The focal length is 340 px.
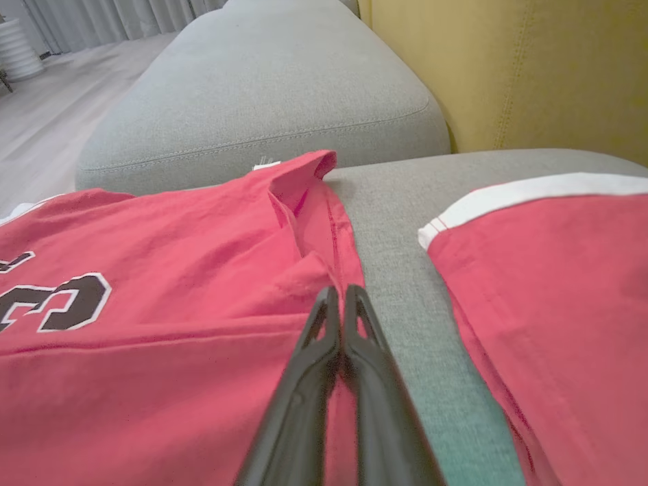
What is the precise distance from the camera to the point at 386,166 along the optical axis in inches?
12.42

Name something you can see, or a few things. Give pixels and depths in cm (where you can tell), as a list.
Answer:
- white band (575, 186)
- red hem (136, 339): 15.0 cm

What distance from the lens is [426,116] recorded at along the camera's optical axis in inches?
18.78

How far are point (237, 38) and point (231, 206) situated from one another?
66.9 cm

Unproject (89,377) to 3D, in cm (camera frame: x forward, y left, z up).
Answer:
(13.9, 9.8, -5.6)

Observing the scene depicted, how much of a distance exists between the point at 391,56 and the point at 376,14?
2.039ft

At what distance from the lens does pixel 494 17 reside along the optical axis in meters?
0.373

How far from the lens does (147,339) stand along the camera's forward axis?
15.0cm

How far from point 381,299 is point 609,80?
39.3 cm

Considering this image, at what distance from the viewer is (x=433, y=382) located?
14.0cm

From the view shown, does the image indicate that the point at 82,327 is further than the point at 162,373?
Yes

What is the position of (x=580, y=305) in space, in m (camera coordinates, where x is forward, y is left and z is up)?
(0.120, -0.097, -0.023)

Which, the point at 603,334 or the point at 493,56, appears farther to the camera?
the point at 493,56

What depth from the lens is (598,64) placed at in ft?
1.141

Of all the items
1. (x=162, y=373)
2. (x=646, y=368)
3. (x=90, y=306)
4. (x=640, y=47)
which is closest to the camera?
(x=646, y=368)

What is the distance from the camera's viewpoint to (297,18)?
86.2 centimetres

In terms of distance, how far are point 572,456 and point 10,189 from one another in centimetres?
166.4

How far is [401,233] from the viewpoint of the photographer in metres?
0.218
